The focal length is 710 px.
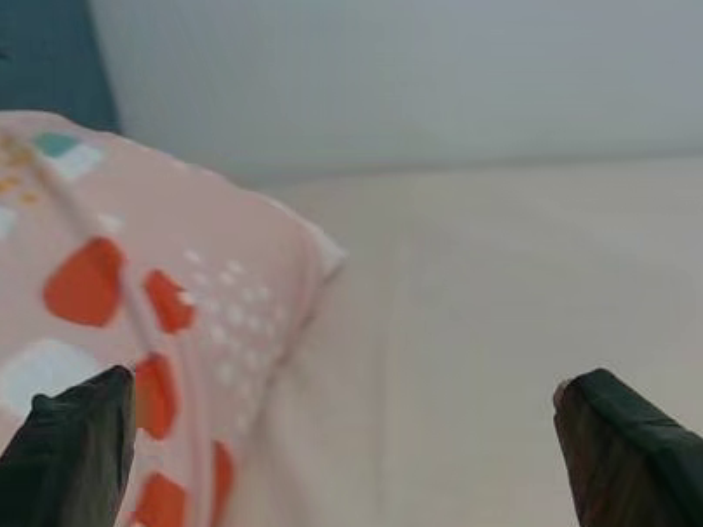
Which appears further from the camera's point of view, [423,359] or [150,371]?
[423,359]

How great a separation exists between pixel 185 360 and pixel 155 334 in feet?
0.075

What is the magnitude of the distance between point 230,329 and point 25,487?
0.391 metres

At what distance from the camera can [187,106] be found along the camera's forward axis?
905mm

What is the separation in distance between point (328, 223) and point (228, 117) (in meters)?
0.228

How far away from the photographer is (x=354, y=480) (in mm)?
421

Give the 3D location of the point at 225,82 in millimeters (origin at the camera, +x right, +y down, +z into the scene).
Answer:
(-159, -225, 888)

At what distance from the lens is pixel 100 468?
84 mm

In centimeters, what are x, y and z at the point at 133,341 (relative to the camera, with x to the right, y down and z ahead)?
(-12.2, 4.4, 38.4)

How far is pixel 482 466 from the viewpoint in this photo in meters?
0.422

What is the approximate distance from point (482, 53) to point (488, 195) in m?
0.170

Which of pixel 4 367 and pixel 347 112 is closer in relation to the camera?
pixel 4 367

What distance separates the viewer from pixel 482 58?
850 mm

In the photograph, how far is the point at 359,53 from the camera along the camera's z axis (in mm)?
859

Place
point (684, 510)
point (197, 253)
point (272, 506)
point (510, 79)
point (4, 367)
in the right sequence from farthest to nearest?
point (510, 79) > point (197, 253) > point (272, 506) > point (4, 367) > point (684, 510)

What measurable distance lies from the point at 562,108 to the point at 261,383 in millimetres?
552

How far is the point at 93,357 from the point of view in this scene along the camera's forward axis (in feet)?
1.180

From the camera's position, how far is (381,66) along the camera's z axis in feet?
2.829

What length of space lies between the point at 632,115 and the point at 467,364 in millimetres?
479

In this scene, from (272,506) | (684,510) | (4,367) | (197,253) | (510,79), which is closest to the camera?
(684,510)

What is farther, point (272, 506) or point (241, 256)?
point (241, 256)

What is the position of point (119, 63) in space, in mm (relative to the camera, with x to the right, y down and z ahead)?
(-298, -256, 896)

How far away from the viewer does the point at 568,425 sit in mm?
104
